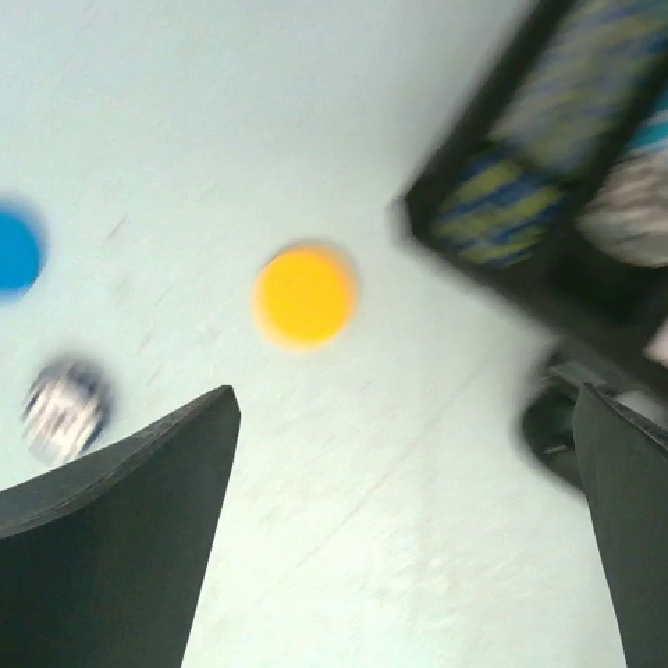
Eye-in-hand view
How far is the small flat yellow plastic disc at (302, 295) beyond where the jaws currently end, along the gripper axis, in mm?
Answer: roughly 128 mm
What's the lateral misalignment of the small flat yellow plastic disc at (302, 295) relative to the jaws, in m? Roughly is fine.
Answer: left 0.05 m
